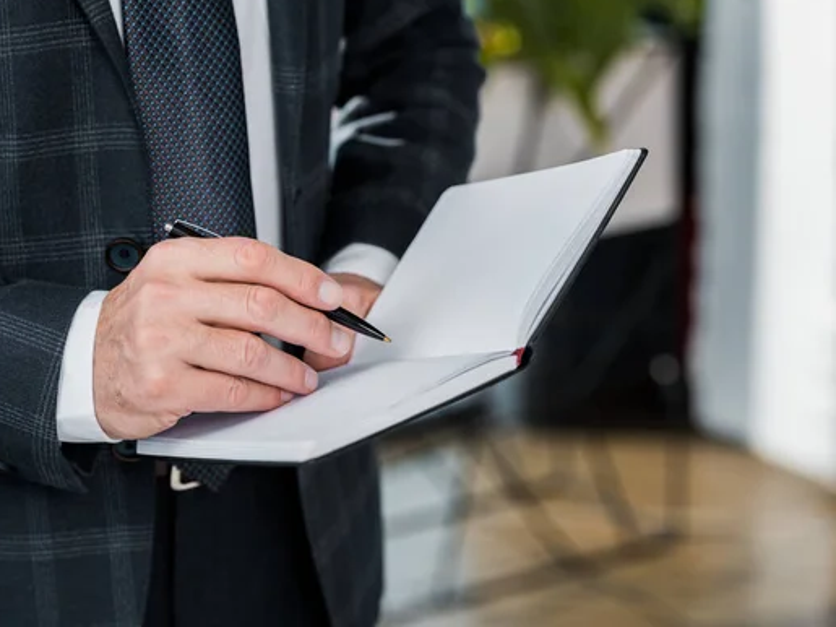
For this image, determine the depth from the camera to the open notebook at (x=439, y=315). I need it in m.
About 1.09 m from the camera.

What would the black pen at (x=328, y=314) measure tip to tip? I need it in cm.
It measures roughly 13 cm.

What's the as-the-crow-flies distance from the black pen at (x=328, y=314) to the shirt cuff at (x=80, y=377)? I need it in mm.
Close to 134 mm.

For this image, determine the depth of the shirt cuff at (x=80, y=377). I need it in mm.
The depth is 1063 mm.

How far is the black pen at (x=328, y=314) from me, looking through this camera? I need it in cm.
I'd say 105 cm.

